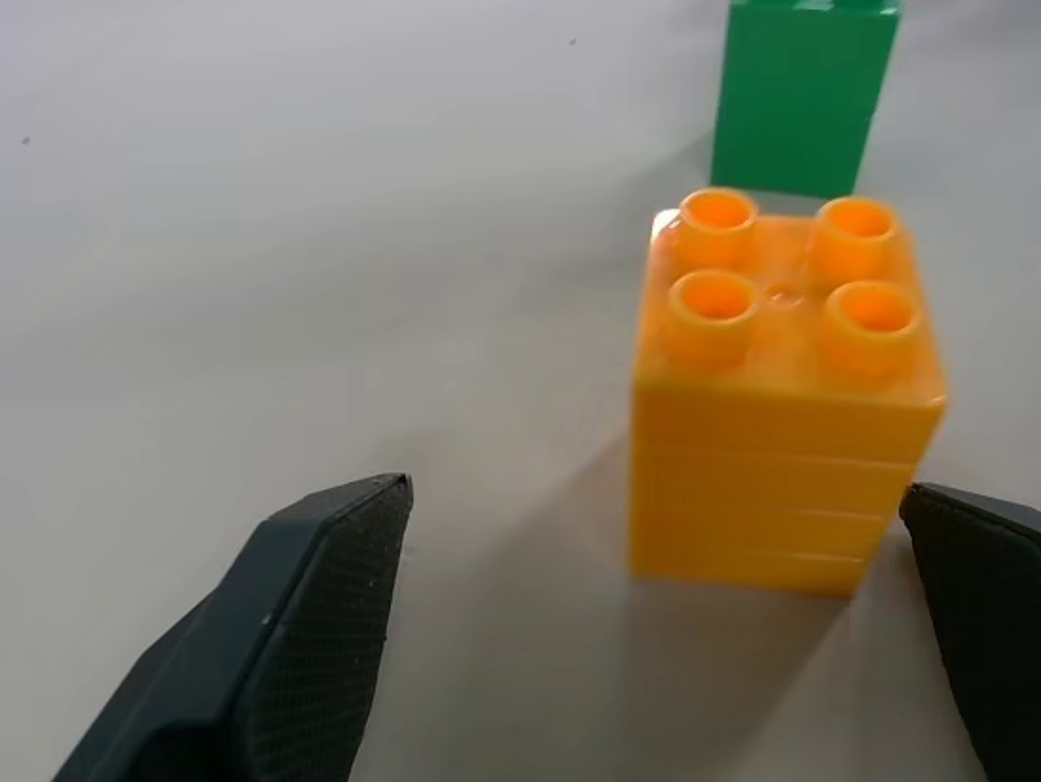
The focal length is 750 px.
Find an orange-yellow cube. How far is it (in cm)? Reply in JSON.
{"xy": [789, 393], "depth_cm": 7.7}
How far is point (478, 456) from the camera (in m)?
0.12
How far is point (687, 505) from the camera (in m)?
0.09
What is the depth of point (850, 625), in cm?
10.0
